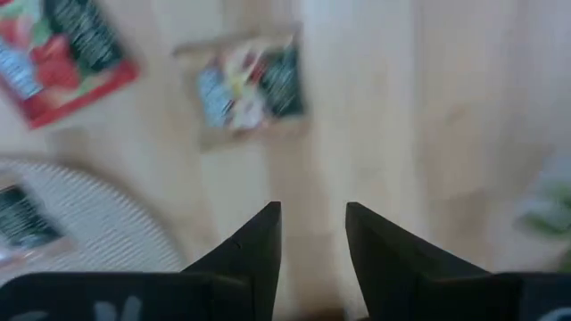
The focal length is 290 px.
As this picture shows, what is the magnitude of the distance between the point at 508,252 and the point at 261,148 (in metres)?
0.237

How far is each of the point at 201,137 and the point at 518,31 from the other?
0.725ft

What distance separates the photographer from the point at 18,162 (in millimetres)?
182

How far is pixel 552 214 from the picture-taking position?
241 mm

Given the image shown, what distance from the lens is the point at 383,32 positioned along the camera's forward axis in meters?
0.181

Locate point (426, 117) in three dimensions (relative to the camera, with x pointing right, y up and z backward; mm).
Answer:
(98, 32, -203)

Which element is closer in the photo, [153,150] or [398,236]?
[398,236]

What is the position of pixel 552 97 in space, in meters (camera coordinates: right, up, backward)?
(0.192, 0.047, -0.207)

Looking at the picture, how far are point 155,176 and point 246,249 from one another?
5.99 inches

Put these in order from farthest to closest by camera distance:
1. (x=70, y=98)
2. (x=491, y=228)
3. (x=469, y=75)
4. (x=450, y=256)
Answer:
(x=491, y=228), (x=469, y=75), (x=70, y=98), (x=450, y=256)

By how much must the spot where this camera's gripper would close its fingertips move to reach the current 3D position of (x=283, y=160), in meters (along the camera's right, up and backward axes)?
(-0.013, 0.020, -0.094)

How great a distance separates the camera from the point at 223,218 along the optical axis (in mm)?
214

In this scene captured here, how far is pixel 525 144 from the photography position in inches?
8.57

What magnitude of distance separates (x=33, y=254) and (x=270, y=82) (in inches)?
7.91

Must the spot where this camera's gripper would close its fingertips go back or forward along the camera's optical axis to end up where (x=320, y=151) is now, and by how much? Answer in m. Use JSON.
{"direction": "forward", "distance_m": 0.094}

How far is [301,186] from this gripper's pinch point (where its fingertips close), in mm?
102

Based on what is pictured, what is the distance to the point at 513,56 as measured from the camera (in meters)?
0.194

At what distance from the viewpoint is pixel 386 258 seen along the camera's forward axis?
0.072 metres

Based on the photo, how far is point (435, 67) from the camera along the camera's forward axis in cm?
19.2

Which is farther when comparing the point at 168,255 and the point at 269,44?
the point at 168,255

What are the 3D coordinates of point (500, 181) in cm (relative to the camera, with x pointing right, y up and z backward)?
(16.9, -1.5, -22.7)

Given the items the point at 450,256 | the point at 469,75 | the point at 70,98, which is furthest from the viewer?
the point at 469,75

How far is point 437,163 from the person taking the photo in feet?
0.709

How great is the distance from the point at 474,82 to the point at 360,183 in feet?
0.340

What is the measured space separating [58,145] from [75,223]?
0.175 feet

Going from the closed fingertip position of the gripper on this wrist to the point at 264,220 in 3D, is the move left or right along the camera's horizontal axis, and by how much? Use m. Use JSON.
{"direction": "left", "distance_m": 0.017}

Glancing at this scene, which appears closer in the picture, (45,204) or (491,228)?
(45,204)
